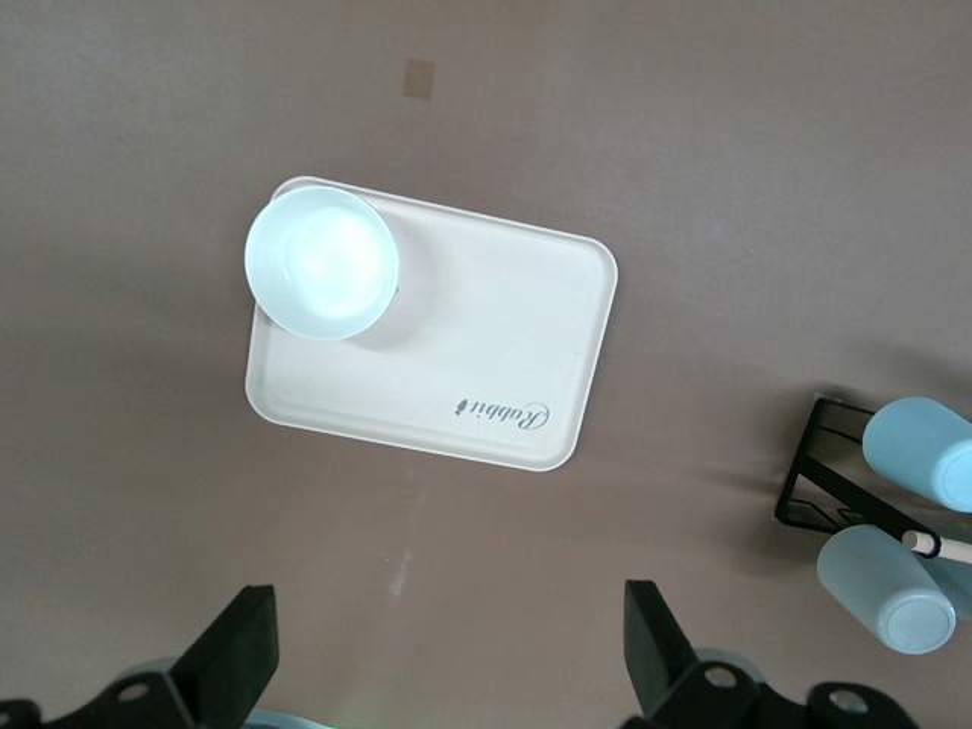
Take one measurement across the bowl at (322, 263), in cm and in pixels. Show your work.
Actual size ≈ 12.1 cm
Edge pixels: (321, 186), (321, 339)
Size in pixels = 339 - 186 = 153 px
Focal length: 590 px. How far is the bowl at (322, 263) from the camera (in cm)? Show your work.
Distance from the camera = focal length × actual size / size in pixels = 590 × 12.1 / 153 = 46.7 cm
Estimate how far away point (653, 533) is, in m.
0.59
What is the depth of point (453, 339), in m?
0.54
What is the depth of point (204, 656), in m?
0.12
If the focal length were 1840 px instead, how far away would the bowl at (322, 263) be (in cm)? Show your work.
Distance from the camera = focal length × actual size / size in pixels = 1840 × 12.1 / 153 = 145.5 cm
